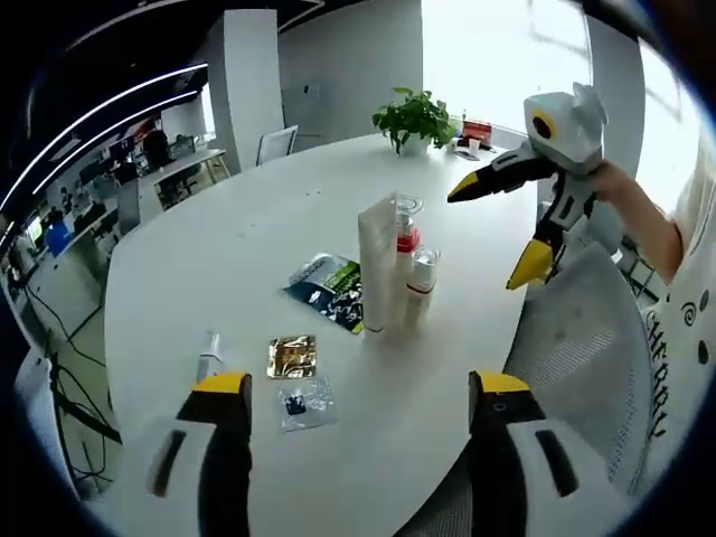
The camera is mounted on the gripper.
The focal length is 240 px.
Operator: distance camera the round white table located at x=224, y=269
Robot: It's about 41.7 cm away.
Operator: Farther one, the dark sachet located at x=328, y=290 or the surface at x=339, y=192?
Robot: It's the surface at x=339, y=192.
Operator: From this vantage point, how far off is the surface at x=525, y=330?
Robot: Its depth is about 28.0 cm.
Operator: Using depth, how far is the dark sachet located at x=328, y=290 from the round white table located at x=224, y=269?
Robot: Roughly 23.3 cm.
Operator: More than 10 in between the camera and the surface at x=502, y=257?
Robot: Yes.
